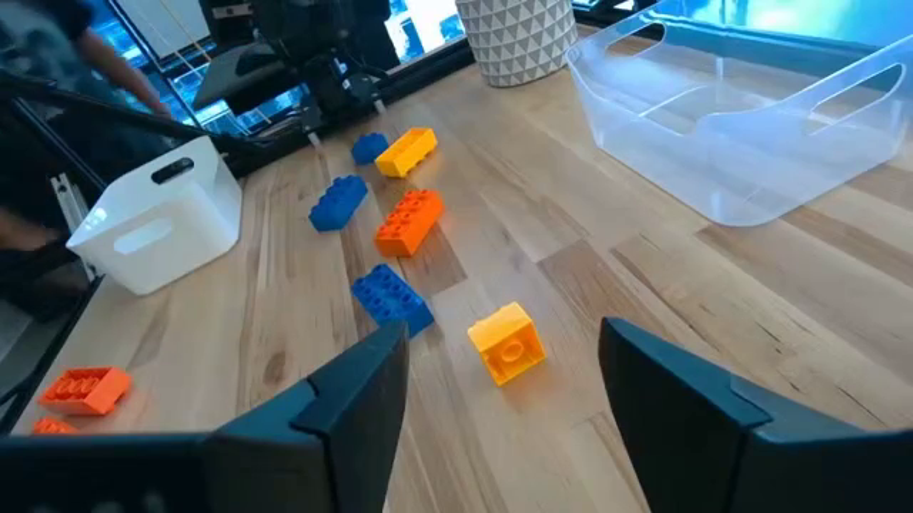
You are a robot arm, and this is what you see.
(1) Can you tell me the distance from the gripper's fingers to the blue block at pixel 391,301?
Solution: approx. 21.1 centimetres
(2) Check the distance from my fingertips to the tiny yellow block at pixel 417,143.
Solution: approx. 42.0 centimetres
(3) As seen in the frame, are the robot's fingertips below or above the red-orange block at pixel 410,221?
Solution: below
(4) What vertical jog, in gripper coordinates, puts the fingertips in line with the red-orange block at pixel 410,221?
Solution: down: 5.1 centimetres
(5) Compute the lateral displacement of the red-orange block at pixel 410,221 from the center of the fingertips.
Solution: left: 5.6 centimetres
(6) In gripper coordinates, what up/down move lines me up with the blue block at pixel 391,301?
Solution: down: 8.2 centimetres
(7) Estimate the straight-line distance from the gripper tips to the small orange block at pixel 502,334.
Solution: approx. 13.5 centimetres
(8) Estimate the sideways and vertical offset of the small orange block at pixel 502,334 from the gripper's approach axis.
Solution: right: 0.9 centimetres, down: 6.8 centimetres
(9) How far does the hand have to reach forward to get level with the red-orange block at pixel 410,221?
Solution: approx. 27.0 centimetres
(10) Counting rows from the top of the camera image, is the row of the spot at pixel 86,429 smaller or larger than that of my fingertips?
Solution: larger
